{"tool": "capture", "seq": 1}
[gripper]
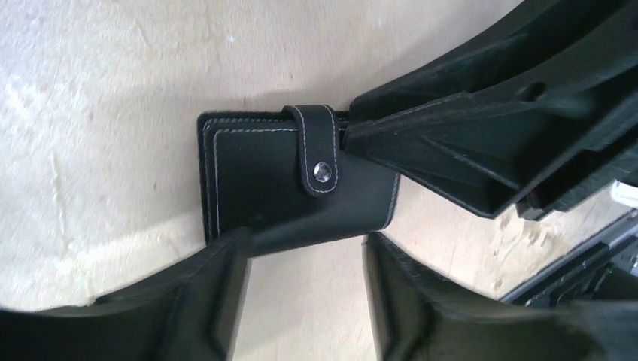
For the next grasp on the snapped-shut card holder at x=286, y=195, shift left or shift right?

Left.

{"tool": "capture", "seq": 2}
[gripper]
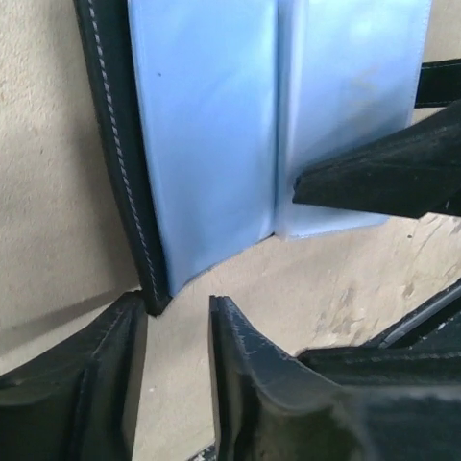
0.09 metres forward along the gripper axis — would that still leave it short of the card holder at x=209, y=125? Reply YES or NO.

NO.

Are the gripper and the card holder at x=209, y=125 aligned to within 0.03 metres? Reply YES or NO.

NO.

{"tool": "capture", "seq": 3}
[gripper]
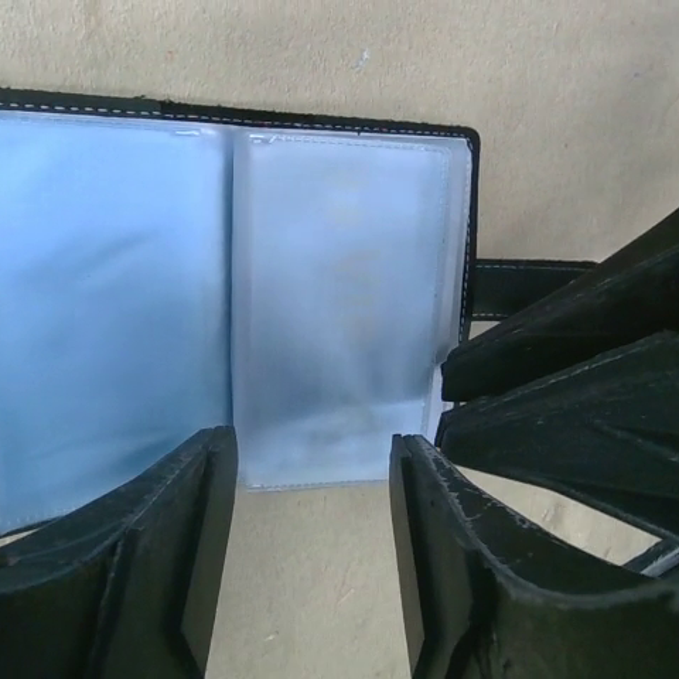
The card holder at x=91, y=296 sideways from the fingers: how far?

0.05 metres to the left.

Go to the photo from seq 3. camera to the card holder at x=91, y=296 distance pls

0.14 metres.

